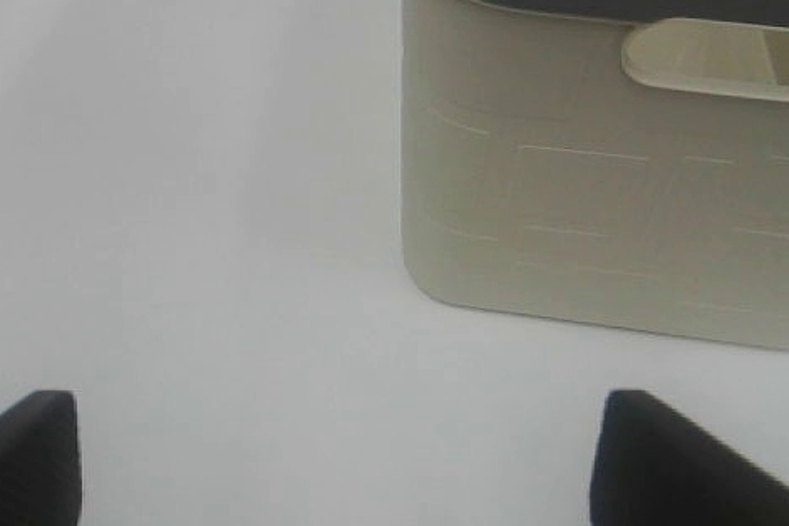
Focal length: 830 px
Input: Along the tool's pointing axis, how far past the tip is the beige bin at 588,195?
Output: 8.2 in
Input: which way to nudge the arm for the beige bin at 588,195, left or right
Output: right
